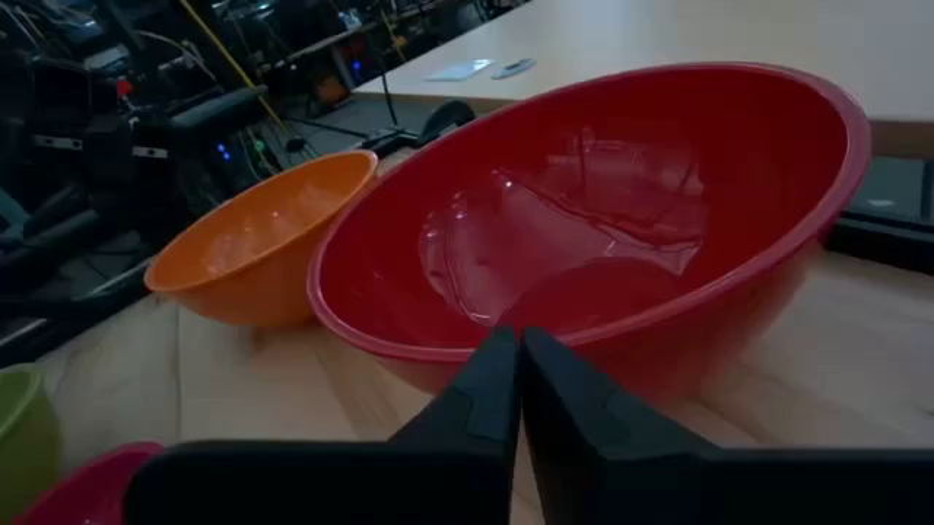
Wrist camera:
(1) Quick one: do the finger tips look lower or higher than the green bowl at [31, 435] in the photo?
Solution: higher
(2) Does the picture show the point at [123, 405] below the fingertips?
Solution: yes
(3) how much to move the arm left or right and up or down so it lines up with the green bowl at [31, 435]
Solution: left by 0.310 metres and down by 0.166 metres
